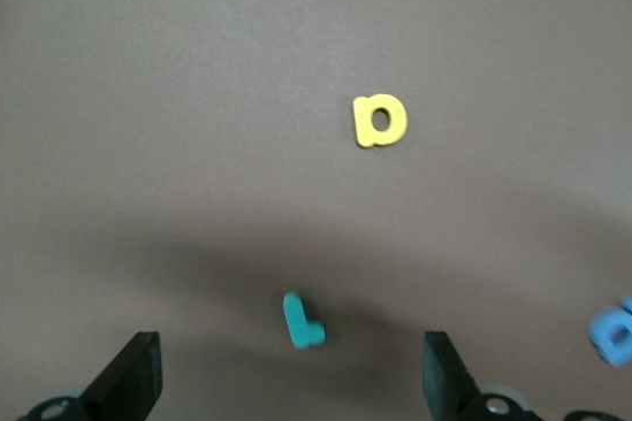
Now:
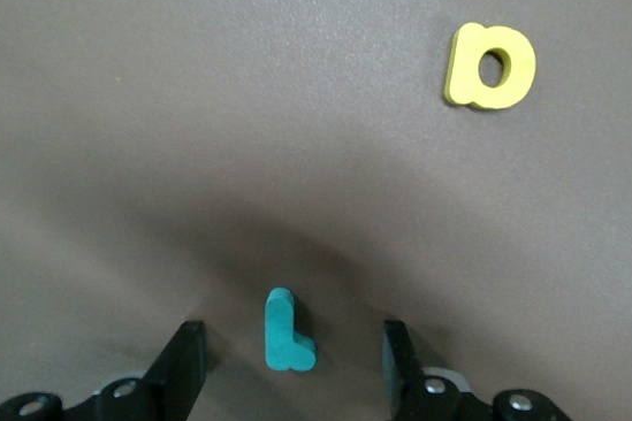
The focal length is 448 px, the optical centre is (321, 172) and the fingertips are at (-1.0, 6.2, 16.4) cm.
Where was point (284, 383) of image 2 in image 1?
[309, 356]
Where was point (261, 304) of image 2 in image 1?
[280, 304]
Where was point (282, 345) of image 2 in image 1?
[300, 329]
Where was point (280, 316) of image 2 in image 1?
[294, 311]
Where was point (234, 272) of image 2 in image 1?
[257, 280]
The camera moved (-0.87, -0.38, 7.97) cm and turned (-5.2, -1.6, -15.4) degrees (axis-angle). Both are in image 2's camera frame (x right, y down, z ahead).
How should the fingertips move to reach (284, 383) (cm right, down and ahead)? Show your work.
Same point in image 1: (309, 356)
Lens distortion: small
Corrected for the turn = (309, 356) rotated by (5.2, 1.6, 15.4) degrees = (280, 303)
Shift in y = 303 - 383 = -80 px
Pixels from centre = 303 - 172 = 131 px
Depth = (focal length × move down - pixels from centre × move ahead) / shift = (448 × (-0.38) - 131 × 7.97) / (-80) = (-170.24 - 1044.07) / (-80) = -1214.31 / (-80) = 15.2 cm
Right of the camera = (x - centre x) × depth / focal length = (284 - 321) × 15.2 / 448 = -1.3 cm
Down from the camera = (y - centre y) × depth / focal length = (383 - 172) × 15.2 / 448 = 7.2 cm
From the fingertips = (right, down, depth) - fingertips = (-1.3, 7.2, 15.2) - (-1.0, 6.2, 16.4) = (-0.3, 1.0, -1.2) cm
Between the fingers? yes
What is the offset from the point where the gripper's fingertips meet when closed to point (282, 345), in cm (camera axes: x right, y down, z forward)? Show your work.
Same point in image 1: (300, 329)
Lens distortion: small
Corrected for the turn = (300, 329) rotated by (5.2, 1.6, 15.4) degrees = (278, 276)
Shift in y = 276 - 345 = -69 px
Pixels from centre = 276 - 172 = 104 px
Depth = (focal length × move down - pixels from centre × move ahead) / shift = (448 × (-0.38) - 104 × 7.97) / (-69) = (-170.24 - 828.88) / (-69) = -999.12 / (-69) = 14.5 cm
Right of the camera = (x - centre x) × depth / focal length = (282 - 321) × 14.5 / 448 = -1.3 cm
Down from the camera = (y - centre y) × depth / focal length = (345 - 172) × 14.5 / 448 = 5.6 cm
From the fingertips = (right, down, depth) - fingertips = (-1.3, 5.6, 14.5) - (-1.0, 6.2, 16.4) = (-0.3, -0.6, -1.9) cm
Between the fingers? yes
